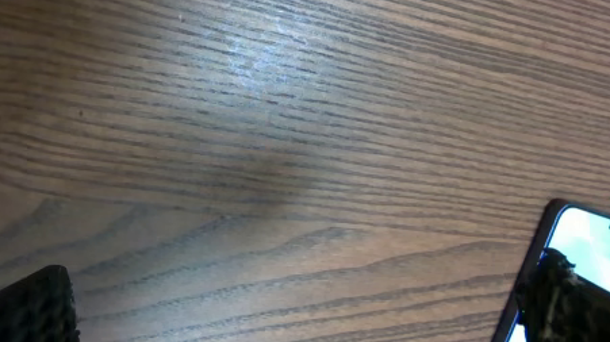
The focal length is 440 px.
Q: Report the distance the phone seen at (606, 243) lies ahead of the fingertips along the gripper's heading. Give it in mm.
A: 111 millimetres
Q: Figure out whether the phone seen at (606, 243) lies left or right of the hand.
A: right
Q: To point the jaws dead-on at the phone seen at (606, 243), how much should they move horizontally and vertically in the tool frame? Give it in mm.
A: right 170 millimetres, down 81 millimetres
